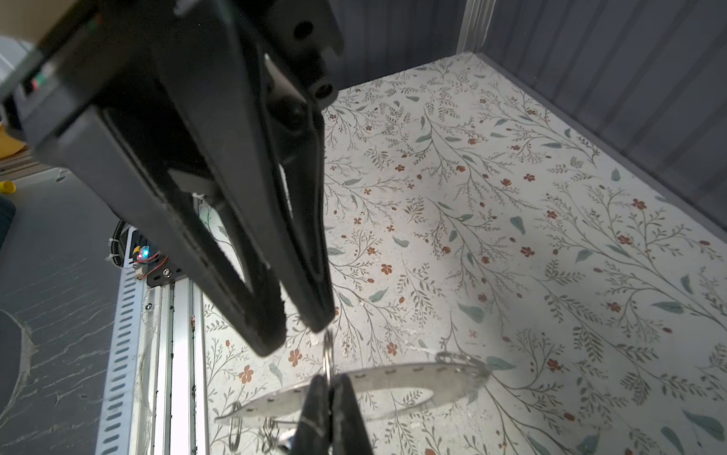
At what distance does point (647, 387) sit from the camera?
1.124ft

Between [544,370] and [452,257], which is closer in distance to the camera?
[544,370]

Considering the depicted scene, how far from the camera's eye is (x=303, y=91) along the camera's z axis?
0.347 feet

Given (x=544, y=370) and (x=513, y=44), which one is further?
(x=513, y=44)

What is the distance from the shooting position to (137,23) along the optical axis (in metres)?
0.065

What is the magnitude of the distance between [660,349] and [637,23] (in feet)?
1.466

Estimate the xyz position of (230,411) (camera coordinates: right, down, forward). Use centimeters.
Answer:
(-15.8, 20.4, 32.2)

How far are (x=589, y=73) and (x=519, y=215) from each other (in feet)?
1.038

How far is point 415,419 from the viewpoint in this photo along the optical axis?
1.056 ft

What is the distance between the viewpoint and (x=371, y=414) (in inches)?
12.75

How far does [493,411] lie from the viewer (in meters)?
0.327

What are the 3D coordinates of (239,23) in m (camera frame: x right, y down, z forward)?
(-0.030, -0.046, 0.066)

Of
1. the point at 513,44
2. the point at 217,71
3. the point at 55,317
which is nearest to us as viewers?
the point at 217,71

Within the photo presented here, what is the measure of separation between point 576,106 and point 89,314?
36.26 inches

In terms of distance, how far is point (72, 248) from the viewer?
45.1 centimetres

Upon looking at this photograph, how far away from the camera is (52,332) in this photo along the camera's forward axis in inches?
14.57

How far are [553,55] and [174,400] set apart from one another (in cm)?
85.7

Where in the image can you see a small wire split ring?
(326, 350)

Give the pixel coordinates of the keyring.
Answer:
(403, 378)
